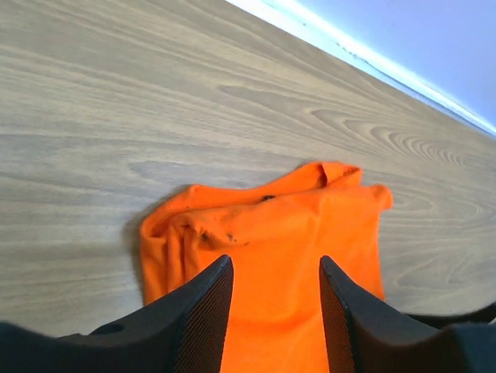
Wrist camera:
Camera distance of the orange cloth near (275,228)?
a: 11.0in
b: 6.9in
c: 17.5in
a
